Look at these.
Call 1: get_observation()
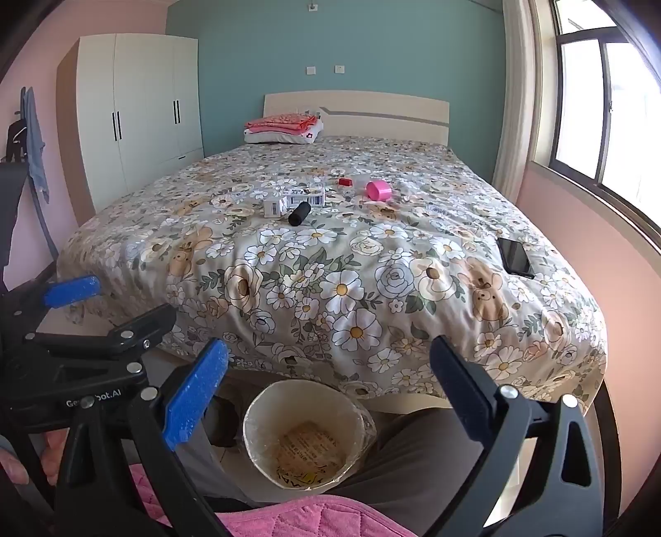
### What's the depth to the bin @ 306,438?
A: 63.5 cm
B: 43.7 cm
A

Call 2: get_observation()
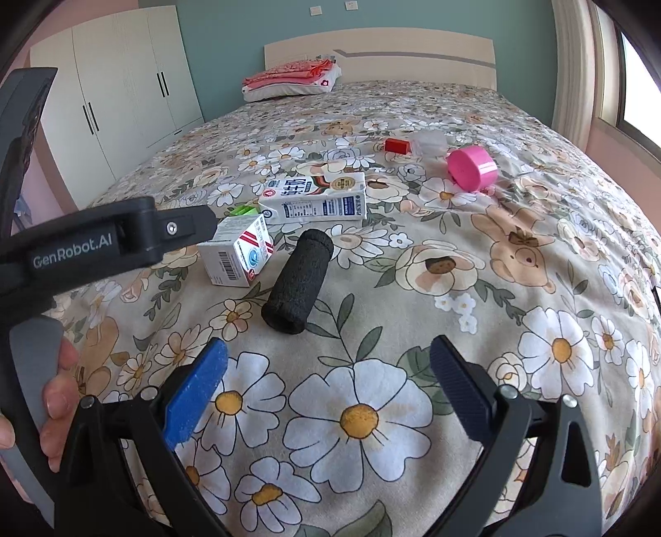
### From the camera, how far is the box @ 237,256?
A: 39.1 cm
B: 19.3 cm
B

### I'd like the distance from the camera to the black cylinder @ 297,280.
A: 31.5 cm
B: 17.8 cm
B

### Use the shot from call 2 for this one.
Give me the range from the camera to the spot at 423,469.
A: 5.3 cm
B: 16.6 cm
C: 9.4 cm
C

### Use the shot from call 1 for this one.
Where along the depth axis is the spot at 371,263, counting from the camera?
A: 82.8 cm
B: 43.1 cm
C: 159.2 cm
B

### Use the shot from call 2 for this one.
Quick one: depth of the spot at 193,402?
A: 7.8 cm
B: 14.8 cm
A

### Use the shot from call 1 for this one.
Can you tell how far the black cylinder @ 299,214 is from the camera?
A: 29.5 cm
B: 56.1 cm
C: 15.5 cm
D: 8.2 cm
B

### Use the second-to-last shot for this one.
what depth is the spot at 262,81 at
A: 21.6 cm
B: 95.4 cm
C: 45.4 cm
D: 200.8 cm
D

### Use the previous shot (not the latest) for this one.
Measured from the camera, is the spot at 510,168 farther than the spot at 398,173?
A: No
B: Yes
B

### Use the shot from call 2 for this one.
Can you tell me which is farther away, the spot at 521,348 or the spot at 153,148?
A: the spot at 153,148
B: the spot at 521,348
A

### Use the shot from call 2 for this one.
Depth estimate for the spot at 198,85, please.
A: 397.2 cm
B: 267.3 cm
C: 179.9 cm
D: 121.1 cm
C

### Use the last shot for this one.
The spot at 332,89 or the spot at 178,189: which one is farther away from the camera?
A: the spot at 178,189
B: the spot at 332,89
B

